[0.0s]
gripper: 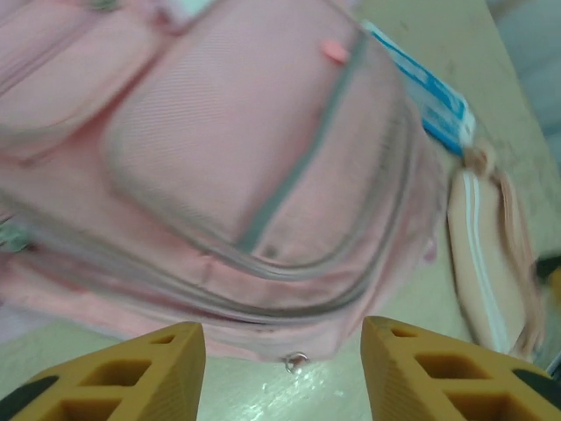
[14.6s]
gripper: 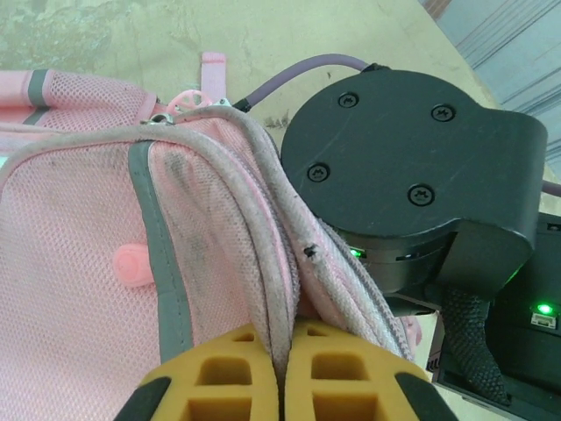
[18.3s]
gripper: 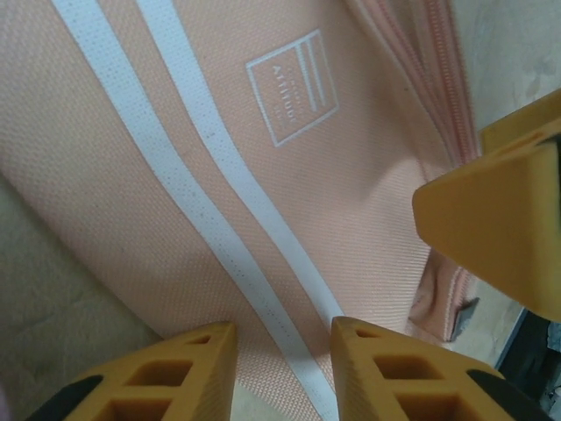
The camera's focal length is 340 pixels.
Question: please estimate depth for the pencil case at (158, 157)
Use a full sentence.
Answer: The image puts the pencil case at (158, 157) at a depth of 8.0 centimetres.

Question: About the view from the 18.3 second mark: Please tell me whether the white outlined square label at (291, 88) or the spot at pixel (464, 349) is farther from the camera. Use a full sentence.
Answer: Between the white outlined square label at (291, 88) and the spot at pixel (464, 349), the one lying at greater depth is the spot at pixel (464, 349).

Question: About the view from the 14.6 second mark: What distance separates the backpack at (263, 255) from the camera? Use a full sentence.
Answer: The estimated depth of the backpack at (263, 255) from the camera is 7.7 centimetres.

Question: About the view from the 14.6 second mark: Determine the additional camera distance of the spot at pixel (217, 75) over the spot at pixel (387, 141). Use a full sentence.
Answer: The distance from the camera to the spot at pixel (217, 75) minus the distance to the spot at pixel (387, 141) comes out to 28.3 centimetres.

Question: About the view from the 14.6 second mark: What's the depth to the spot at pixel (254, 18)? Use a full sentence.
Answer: From the lens, the spot at pixel (254, 18) is about 41.0 centimetres away.

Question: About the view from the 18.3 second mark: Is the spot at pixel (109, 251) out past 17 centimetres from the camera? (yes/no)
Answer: no

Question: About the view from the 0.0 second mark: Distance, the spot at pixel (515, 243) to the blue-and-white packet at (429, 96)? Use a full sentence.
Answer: The distance separating the spot at pixel (515, 243) and the blue-and-white packet at (429, 96) is roughly 19.9 centimetres.

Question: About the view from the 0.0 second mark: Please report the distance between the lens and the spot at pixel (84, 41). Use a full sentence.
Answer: The image puts the spot at pixel (84, 41) at a depth of 17.4 centimetres.

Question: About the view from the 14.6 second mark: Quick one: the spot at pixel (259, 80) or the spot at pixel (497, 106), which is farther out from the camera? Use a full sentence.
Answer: Comparing the spot at pixel (259, 80) and the spot at pixel (497, 106), the more distant object is the spot at pixel (497, 106).

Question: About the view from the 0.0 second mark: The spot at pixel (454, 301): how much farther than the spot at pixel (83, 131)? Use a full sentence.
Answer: The spot at pixel (454, 301) is farther from the camera than the spot at pixel (83, 131) by 19.8 centimetres.

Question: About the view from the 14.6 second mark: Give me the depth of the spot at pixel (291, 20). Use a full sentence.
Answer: The depth at the spot at pixel (291, 20) is 42.7 centimetres.

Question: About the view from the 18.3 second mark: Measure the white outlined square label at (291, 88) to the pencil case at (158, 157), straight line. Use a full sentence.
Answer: The actual distance between the white outlined square label at (291, 88) and the pencil case at (158, 157) is close to 4.2 centimetres.

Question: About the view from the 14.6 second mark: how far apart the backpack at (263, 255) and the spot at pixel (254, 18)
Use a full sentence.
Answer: The real-world distance between the backpack at (263, 255) and the spot at pixel (254, 18) is approximately 41.2 centimetres.

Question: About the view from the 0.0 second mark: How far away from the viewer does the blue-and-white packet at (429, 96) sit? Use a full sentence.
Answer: Looking through the camera, the blue-and-white packet at (429, 96) is about 40.6 centimetres away.

